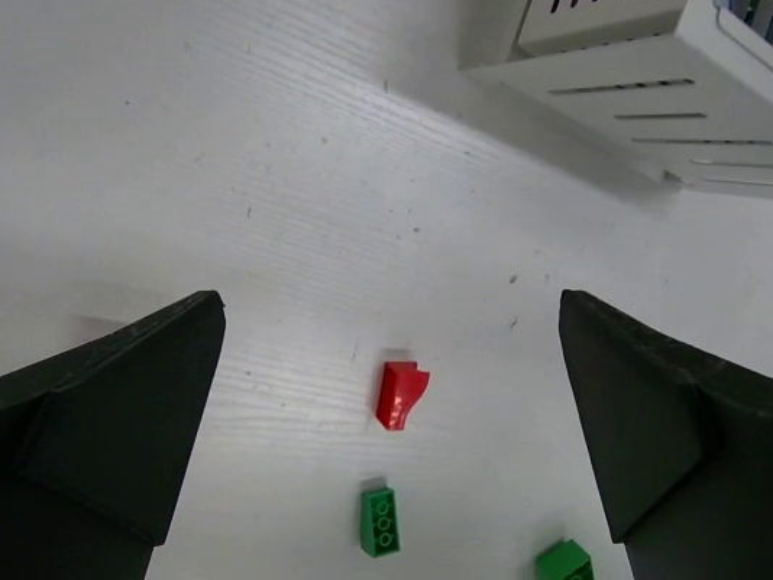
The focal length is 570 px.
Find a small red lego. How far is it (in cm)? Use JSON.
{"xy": [403, 388], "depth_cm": 28.9}
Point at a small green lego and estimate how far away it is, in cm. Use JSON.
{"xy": [378, 504], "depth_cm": 30.3}
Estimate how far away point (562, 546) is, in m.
0.381
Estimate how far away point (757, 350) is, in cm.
44.6
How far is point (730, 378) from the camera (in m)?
0.085
